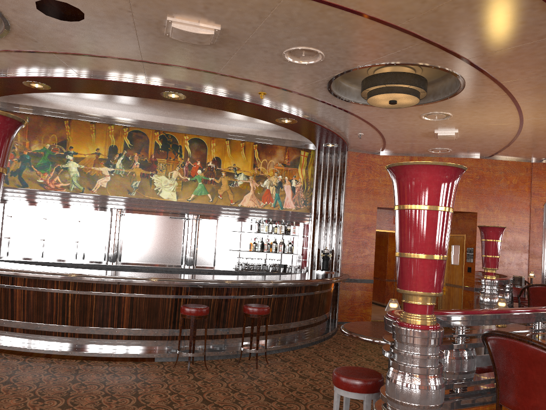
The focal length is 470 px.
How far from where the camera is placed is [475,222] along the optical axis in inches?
379

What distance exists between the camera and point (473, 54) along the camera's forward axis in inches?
187

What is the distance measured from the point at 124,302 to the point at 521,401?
15.5ft

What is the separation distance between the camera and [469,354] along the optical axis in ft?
9.28

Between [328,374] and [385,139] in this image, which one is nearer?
[328,374]

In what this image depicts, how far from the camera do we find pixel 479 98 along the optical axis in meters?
6.09

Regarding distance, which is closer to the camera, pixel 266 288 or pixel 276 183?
pixel 266 288

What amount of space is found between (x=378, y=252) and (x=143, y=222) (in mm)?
6947

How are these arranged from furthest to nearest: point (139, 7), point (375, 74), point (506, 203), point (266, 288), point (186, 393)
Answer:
1. point (506, 203)
2. point (266, 288)
3. point (375, 74)
4. point (186, 393)
5. point (139, 7)

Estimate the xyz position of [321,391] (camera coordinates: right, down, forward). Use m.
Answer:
(0.53, 1.97, 5.20)

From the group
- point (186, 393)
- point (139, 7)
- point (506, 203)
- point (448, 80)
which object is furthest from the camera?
point (506, 203)

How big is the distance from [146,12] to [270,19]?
1.13 meters

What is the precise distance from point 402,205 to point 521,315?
1487 millimetres

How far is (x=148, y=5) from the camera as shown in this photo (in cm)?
418

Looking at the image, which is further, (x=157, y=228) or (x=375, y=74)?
(x=157, y=228)

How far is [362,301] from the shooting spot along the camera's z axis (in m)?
9.79

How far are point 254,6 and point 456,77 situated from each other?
2976 millimetres

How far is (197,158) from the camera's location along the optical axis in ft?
30.2

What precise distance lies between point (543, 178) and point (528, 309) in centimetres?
763

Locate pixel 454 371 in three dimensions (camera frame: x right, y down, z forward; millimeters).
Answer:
(1067, 941, 2780)

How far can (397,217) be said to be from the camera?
230 centimetres

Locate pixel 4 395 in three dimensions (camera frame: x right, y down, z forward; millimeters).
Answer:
(-2518, 1722, 4435)

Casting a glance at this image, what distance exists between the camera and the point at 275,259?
386 inches
